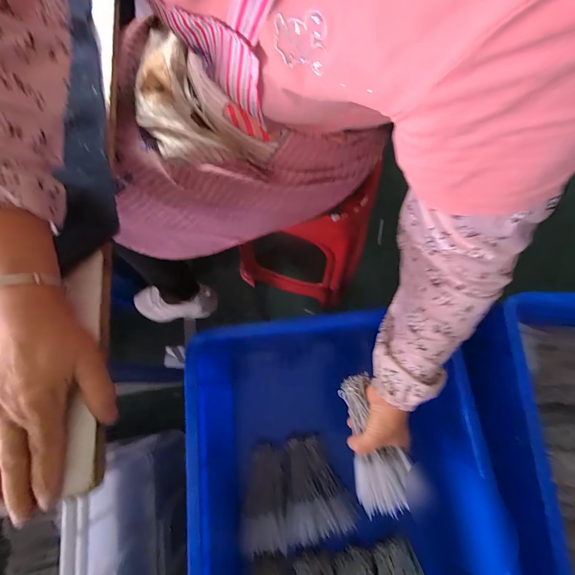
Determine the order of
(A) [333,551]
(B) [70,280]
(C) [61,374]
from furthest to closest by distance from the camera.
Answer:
1. (A) [333,551]
2. (B) [70,280]
3. (C) [61,374]

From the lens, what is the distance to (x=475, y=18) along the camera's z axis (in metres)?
0.119

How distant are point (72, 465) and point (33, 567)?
1.495 ft

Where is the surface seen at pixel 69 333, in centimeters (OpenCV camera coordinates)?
(-17.8, 3.7, 23.7)

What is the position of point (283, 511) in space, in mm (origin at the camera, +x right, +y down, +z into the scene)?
(-7, 405, 527)

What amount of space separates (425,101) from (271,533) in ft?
2.103

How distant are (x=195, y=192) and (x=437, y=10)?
0.331m

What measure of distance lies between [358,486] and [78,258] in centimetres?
43.6

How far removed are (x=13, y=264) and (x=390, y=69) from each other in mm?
287

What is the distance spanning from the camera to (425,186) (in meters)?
0.204

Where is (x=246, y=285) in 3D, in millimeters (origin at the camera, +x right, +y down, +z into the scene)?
(-138, -6, 967)

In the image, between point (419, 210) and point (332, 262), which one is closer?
point (419, 210)

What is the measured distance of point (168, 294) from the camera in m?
0.725

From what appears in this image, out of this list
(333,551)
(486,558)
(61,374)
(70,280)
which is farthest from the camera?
(333,551)

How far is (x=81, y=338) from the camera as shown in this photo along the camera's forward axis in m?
0.242

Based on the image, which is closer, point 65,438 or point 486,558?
point 65,438

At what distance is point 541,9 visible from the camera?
106 mm

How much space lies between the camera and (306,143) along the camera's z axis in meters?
0.358

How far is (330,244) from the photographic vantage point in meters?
0.622

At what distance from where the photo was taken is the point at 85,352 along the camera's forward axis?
0.780 ft

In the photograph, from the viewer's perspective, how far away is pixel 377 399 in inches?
15.69

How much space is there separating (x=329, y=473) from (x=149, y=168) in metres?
0.615
